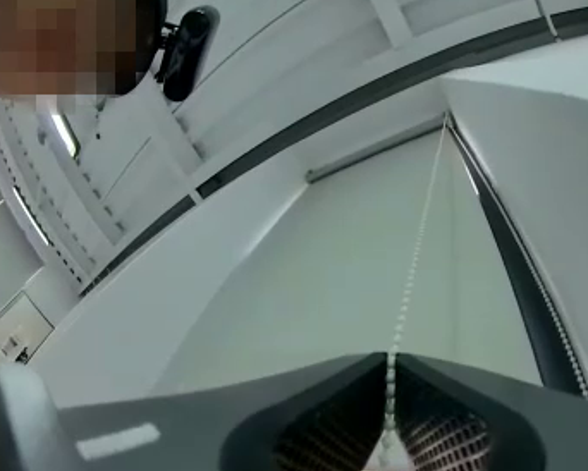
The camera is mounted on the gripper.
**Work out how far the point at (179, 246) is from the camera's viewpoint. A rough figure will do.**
74 centimetres from the camera.

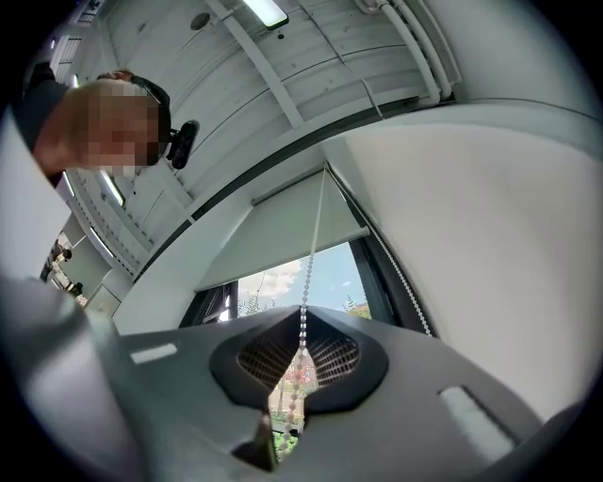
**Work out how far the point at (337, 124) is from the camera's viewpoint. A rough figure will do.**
103 centimetres from the camera.

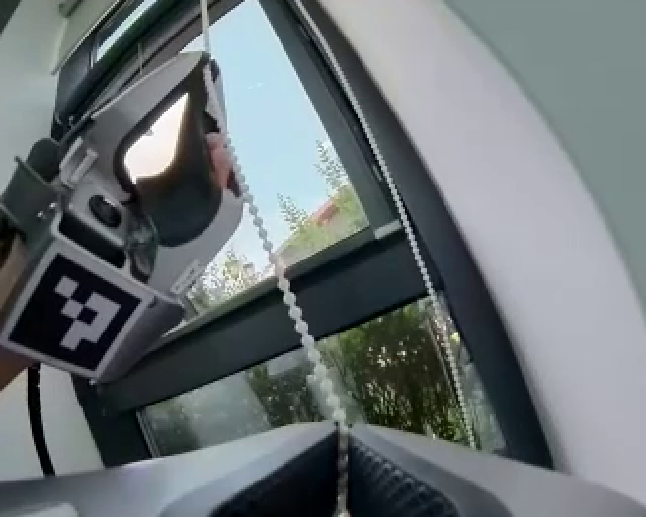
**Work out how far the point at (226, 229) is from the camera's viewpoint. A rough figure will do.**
16 centimetres from the camera.

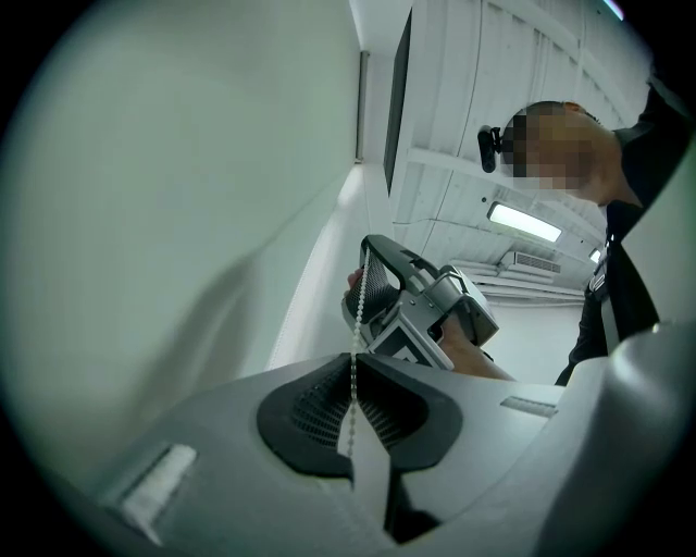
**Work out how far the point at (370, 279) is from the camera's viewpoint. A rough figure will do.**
20 centimetres from the camera.

